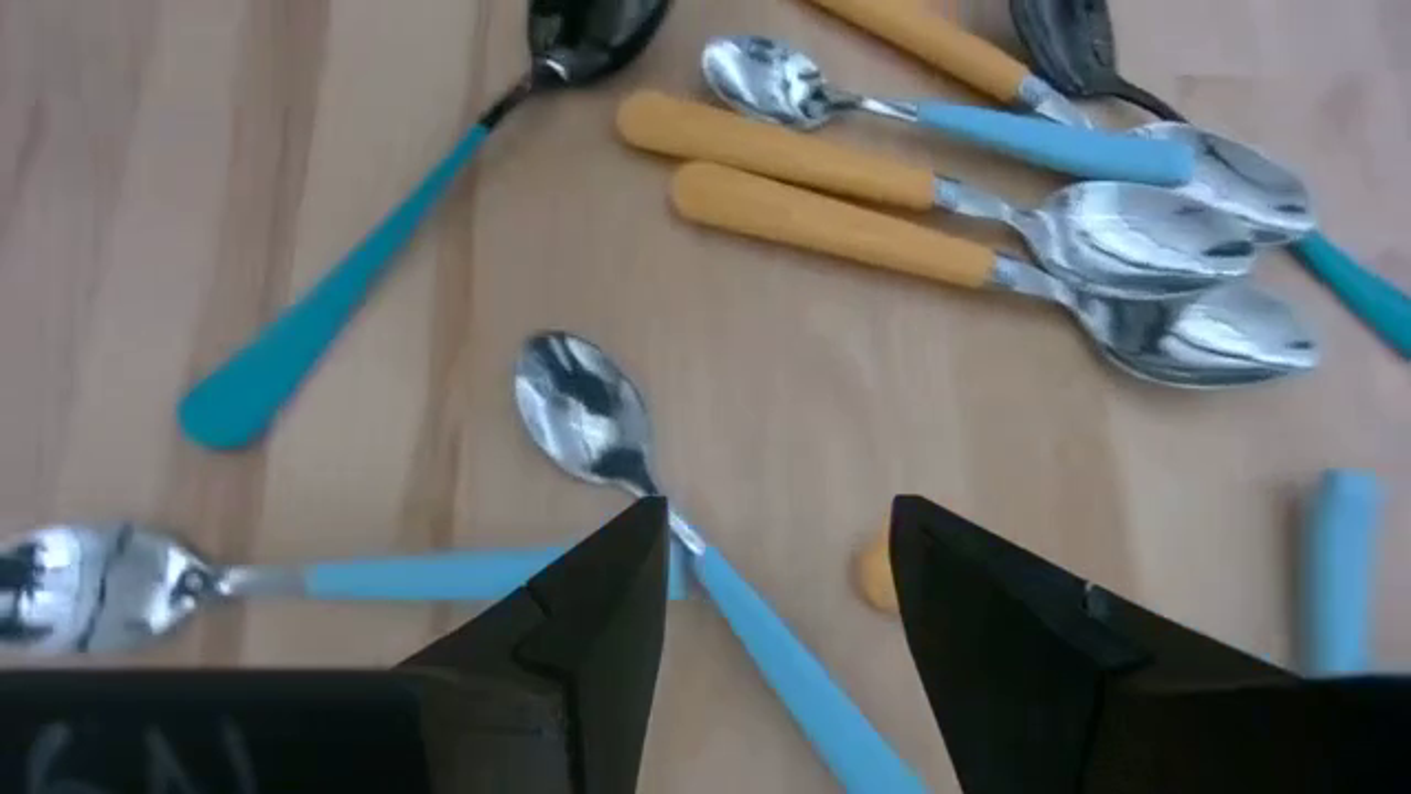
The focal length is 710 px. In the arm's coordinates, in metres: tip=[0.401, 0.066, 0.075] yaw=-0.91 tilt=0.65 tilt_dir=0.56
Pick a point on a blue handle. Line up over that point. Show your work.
Blue handle: pixel (790, 662)
Spot straight below the gripper: (727, 556)
Offset right in the image ~ 0.016 m
Offset up in the image ~ -0.025 m
Image right, in the arm's axes = (cos(yaw), sin(yaw)) = (cos(-0.91), sin(-0.91)) = (0.614, -0.790)
Image up, in the arm's axes = (-sin(yaw), cos(yaw)) = (0.790, 0.614)
Move = offset right * image right + offset up * image up = 0.016 * (0.614, -0.790) + (-0.025) * (0.790, 0.614) = (-0.010, -0.028) m
Goal = tip + move = (0.401, 0.066) + (-0.010, -0.028) = (0.391, 0.038) m
Distance to move = sqrt((-0.010)**2 + (-0.028)**2) = 0.030 m
Lined up to begin with (within 0.02 m)? 0.030 >= 0.02, so no
